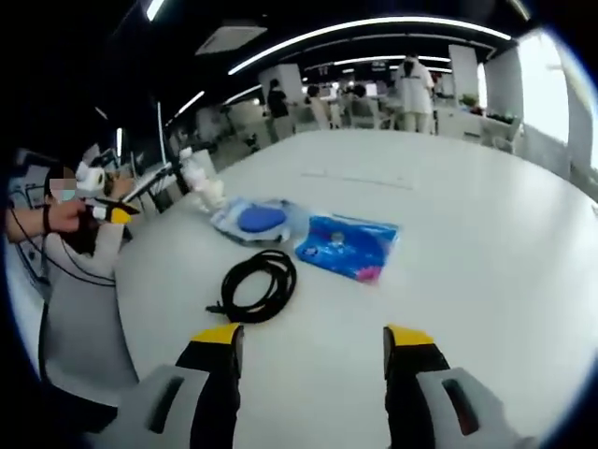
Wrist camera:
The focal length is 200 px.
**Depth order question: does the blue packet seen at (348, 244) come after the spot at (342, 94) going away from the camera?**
No.

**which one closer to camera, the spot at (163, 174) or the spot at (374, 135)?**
The spot at (163, 174).

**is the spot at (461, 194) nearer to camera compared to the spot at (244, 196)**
Yes.

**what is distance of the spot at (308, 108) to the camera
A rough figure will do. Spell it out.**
Two thousand two hundred eighty-seven millimetres.

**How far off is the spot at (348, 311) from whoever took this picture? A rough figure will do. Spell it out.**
Two hundred one millimetres.

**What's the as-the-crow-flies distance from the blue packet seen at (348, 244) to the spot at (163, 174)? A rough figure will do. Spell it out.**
Six hundred fifty-five millimetres.

